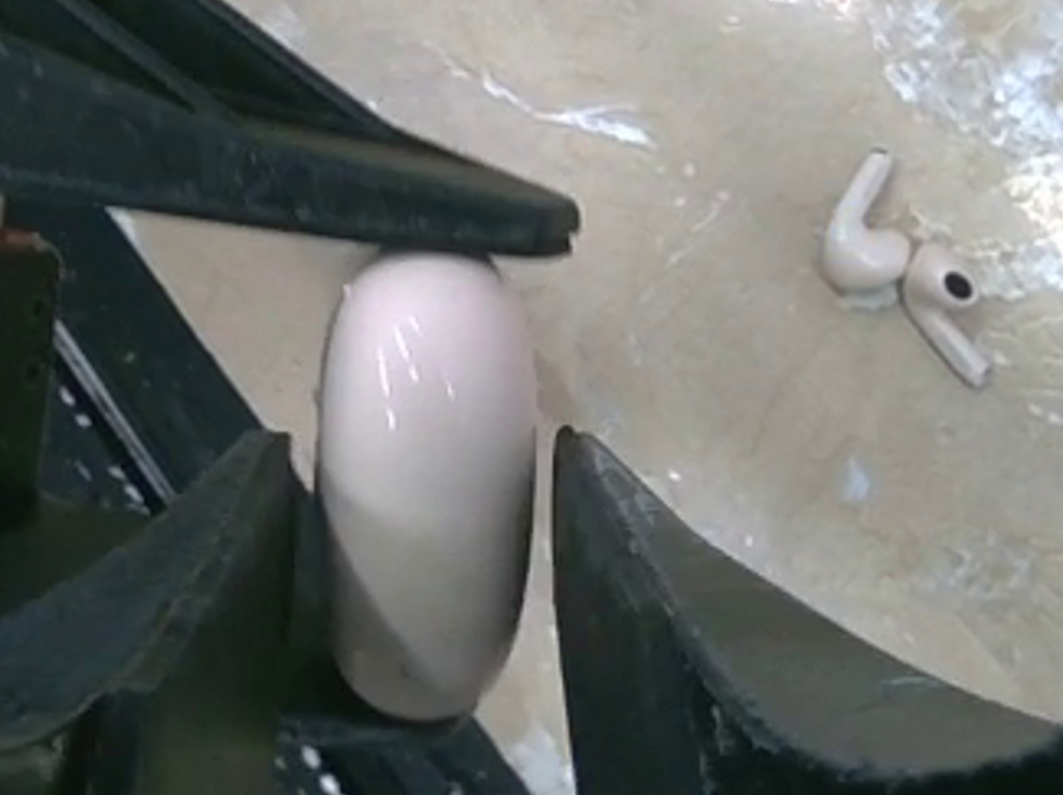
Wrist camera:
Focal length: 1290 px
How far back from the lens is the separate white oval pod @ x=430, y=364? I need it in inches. Around 5.3 inches.
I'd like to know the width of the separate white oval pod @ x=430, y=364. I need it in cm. Just about 2.3 centimeters.
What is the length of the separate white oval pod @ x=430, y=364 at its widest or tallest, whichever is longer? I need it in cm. Best guess, 5.0 centimeters.
